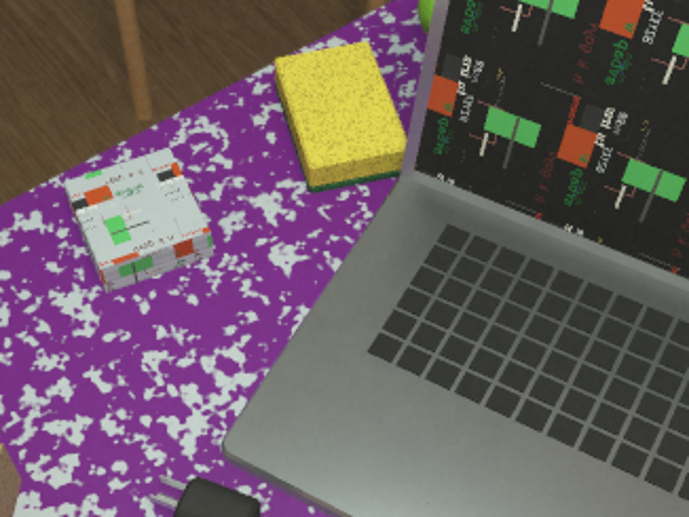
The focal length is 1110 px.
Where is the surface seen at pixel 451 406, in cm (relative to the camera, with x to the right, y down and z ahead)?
(6.1, 8.6, 64.4)

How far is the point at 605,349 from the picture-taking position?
66.9cm

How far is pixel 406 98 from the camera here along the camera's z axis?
2.655 ft

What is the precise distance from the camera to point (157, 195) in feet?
2.349

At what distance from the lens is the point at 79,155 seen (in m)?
1.786

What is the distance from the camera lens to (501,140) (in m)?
0.696

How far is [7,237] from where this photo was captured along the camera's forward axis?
2.385ft

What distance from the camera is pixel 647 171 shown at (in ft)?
2.175

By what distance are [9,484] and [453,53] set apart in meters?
0.360

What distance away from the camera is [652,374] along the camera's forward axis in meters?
0.661

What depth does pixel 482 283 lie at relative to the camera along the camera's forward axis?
0.696 m

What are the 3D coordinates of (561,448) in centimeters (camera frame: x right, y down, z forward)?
(12.1, 10.7, 63.0)

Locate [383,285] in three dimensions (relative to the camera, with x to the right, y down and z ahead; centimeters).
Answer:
(2.4, 1.7, 69.5)
